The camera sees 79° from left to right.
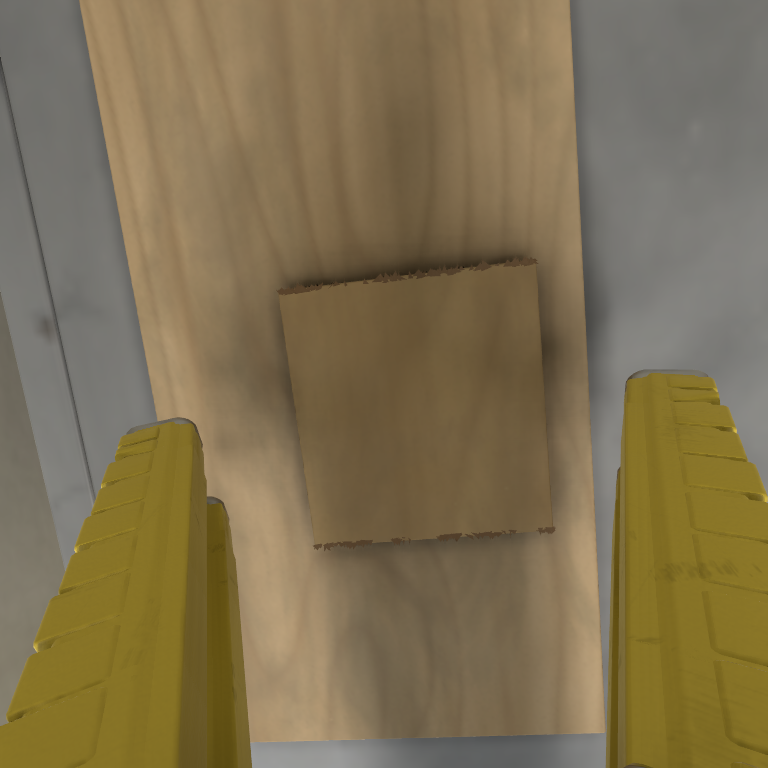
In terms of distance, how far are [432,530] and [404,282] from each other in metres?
0.093

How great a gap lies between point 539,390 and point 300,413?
0.287 feet

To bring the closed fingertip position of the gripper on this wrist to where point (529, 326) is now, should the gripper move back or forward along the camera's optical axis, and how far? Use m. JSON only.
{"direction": "forward", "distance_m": 0.018}

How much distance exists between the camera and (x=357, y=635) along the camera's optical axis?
0.667ft

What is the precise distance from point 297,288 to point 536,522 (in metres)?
0.123

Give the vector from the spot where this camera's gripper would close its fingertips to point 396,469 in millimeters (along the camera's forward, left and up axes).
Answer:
(30, 3, -10)

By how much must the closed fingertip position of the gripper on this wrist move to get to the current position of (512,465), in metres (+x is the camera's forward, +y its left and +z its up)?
(0.027, -0.040, -0.008)

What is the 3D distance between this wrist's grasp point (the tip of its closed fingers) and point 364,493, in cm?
4.1

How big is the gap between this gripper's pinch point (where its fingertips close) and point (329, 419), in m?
0.041

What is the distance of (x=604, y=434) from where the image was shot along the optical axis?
199 millimetres

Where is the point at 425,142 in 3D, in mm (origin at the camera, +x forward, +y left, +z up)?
(170, -15, 87)

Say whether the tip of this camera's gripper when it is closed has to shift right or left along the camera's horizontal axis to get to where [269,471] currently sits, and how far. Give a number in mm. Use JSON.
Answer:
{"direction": "left", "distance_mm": 55}

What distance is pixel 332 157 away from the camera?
0.567 ft

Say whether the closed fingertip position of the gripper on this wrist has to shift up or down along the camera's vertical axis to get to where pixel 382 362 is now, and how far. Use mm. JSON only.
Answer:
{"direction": "up", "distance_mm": 30}

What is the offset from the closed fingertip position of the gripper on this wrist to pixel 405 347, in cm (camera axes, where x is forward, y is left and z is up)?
(2.3, 0.0, 3.5)

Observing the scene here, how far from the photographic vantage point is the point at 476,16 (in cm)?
16.2

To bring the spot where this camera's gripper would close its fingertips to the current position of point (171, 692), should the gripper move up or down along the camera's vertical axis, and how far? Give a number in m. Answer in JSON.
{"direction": "down", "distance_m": 0.020}

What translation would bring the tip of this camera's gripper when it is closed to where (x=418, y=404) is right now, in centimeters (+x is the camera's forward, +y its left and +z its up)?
(2.6, -0.5, 1.5)

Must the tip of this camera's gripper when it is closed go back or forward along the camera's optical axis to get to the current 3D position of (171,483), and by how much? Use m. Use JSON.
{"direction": "back", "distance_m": 0.036}

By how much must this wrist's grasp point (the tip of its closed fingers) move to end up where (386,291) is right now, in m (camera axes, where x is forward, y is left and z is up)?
(0.020, 0.007, 0.055)
